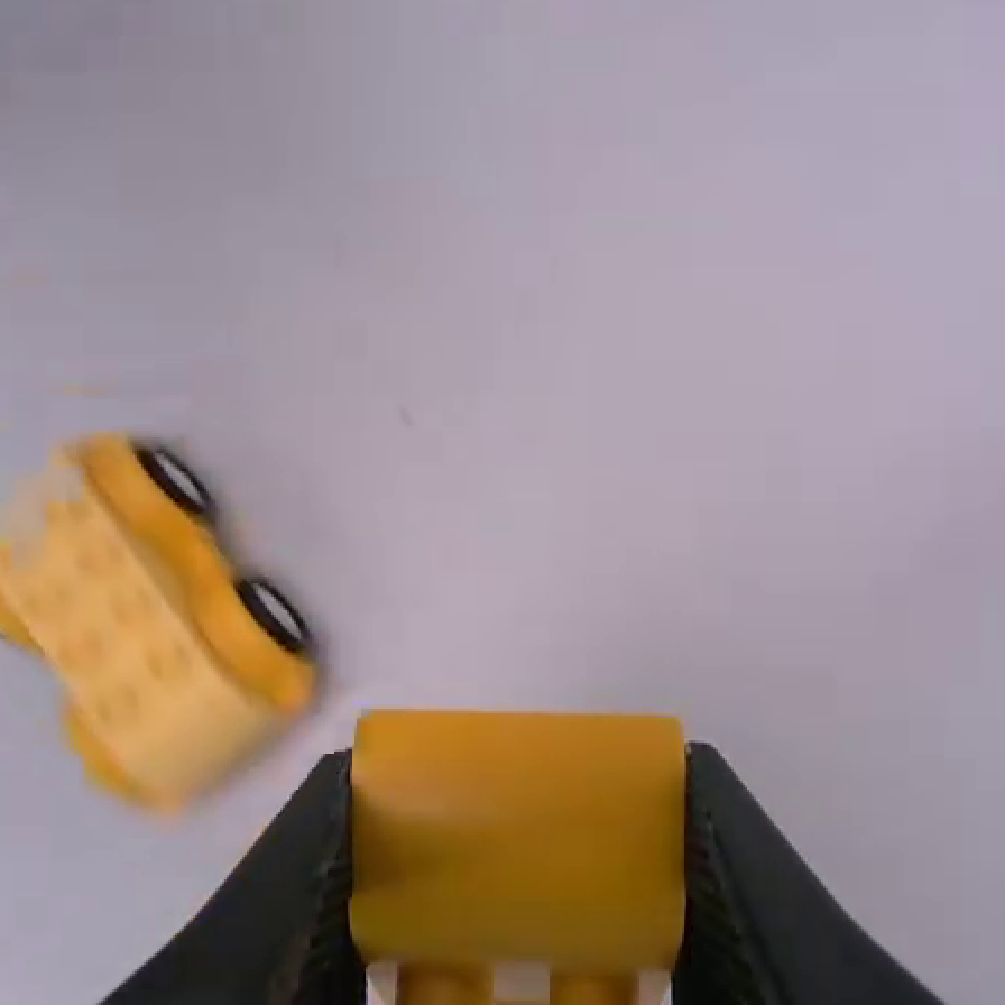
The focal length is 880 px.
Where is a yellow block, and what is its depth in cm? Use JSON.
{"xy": [519, 837], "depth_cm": 7.9}
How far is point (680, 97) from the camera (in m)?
0.262
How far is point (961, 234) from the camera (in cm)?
24.6
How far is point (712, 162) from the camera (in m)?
0.257
